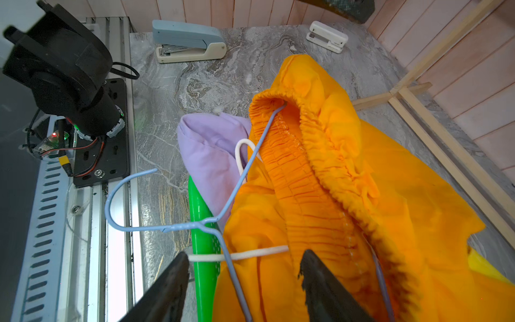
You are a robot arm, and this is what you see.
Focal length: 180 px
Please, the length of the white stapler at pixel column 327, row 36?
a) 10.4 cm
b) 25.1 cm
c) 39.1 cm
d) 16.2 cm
a
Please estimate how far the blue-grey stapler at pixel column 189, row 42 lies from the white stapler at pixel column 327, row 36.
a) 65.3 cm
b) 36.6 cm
b
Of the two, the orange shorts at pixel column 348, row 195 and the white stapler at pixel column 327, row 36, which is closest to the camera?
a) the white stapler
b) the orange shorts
b
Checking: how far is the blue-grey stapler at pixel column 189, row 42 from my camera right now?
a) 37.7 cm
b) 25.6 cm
a
